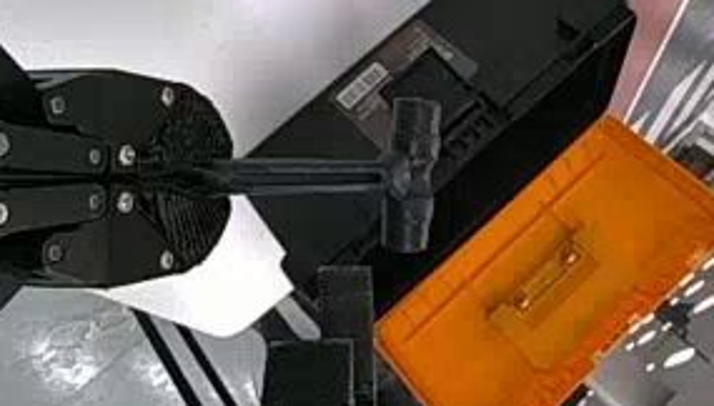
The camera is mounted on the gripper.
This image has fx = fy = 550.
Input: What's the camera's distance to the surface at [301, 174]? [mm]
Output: 213 millimeters.
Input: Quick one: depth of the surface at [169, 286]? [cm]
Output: 55.6 centimeters.
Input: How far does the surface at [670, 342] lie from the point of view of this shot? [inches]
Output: 317.2 inches.
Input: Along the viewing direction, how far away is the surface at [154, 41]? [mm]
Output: 346 millimeters.
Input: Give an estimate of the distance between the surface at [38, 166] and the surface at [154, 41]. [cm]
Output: 24.2 centimeters.
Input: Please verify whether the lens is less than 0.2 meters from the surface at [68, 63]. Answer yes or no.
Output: No.
